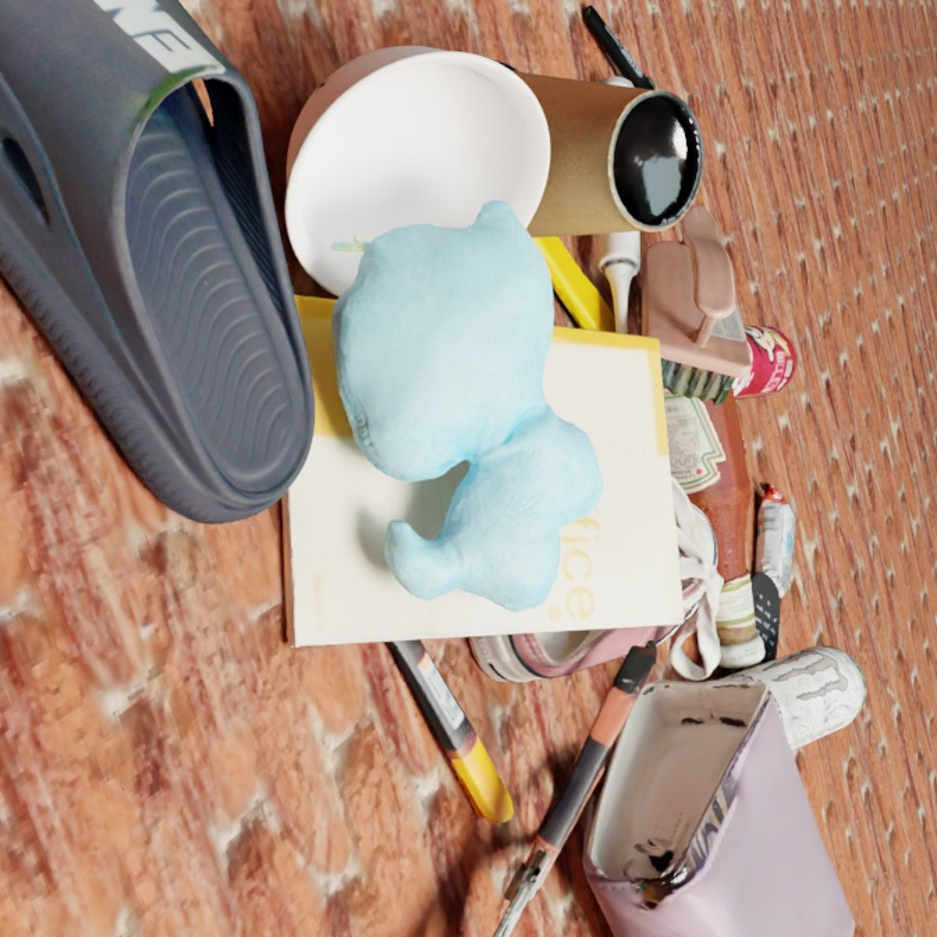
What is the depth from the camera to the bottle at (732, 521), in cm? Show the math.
Opposite edges: (695, 399), (755, 664)
True size across the view ≈ 17.6 cm
Size in pixels = sqrt((755 - 695)^2 + (664 - 399)^2) = 272 px
Focal length ≈ 1280 px
Depth = focal length * true size / size in pixels = 1280 * 17.6 / 272 = 82.8 cm
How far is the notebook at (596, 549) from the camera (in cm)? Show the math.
Opposite edges: (283, 504), (673, 504)
True size across the view ≈ 17.4 cm
Size in pixels = 673 - 283 = 390 px
Depth = focal length * true size / size in pixels = 1280 * 17.4 / 390 = 57.1 cm
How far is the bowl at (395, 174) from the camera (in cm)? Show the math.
Opposite edges: (286, 170), (549, 170)
True size across the view ≈ 11.2 cm
Size in pixels = 549 - 286 = 263 px
Depth = focal length * true size / size in pixels = 1280 * 11.2 / 263 = 54.5 cm
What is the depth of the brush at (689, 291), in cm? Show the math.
Opposite edges: (682, 219), (721, 402)
True size across the view ≈ 11.3 cm
Size in pixels = sqrt((721 - 682)^2 + (402 - 219)^2) = 187 px
Depth = focal length * true size / size in pixels = 1280 * 11.3 / 187 = 77.3 cm
